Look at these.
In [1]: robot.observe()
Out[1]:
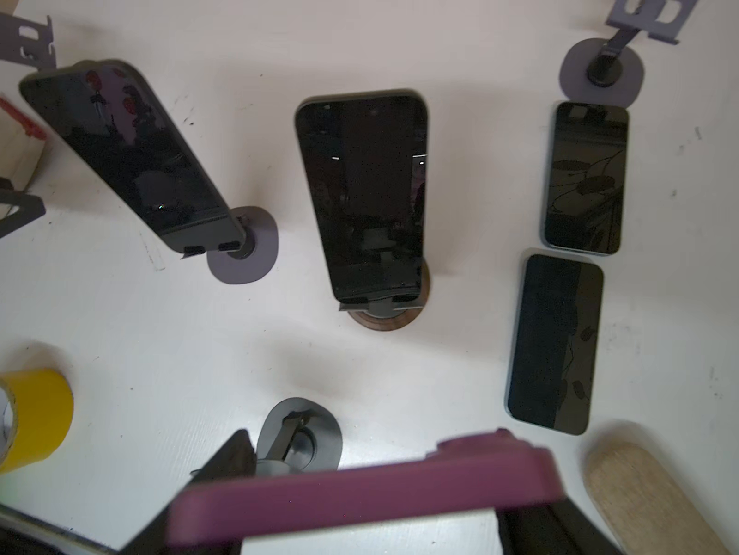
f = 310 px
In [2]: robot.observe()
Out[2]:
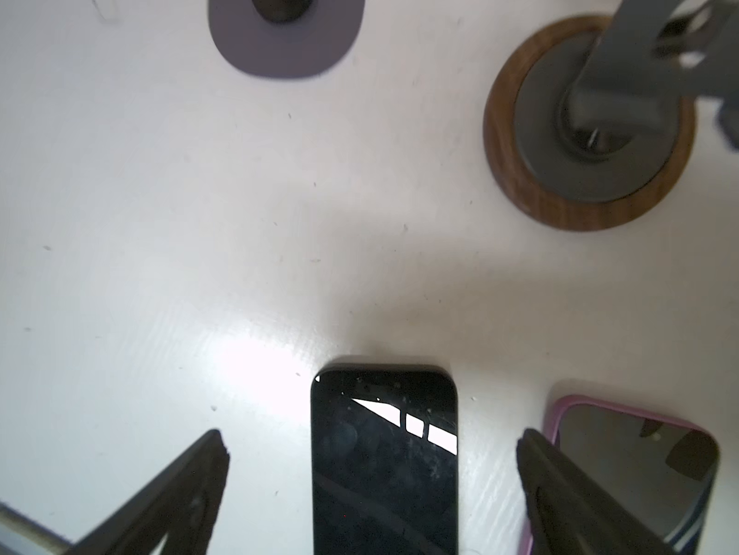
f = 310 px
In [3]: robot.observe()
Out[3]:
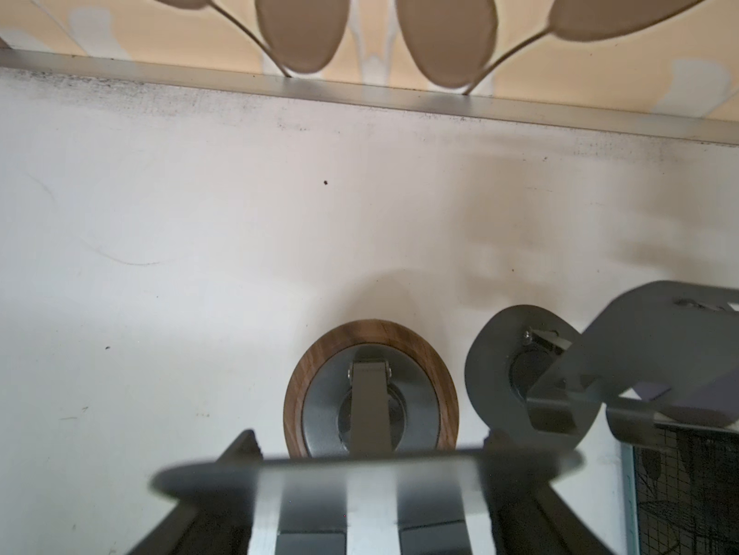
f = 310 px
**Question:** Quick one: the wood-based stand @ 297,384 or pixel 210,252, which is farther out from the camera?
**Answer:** Pixel 210,252.

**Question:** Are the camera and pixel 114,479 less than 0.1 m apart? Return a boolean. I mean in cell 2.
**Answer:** False

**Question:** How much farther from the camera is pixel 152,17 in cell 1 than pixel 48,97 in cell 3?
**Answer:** 0.144 m.

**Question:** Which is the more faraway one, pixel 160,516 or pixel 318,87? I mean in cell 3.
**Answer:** Pixel 318,87.

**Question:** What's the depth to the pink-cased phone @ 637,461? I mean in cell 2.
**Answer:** 0.145 m.

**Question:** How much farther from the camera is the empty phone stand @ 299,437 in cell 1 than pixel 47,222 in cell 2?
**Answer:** 0.125 m.

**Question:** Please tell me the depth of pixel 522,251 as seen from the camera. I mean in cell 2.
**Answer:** 0.153 m.

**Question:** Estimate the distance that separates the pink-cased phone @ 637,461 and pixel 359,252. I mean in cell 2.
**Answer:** 0.159 m.

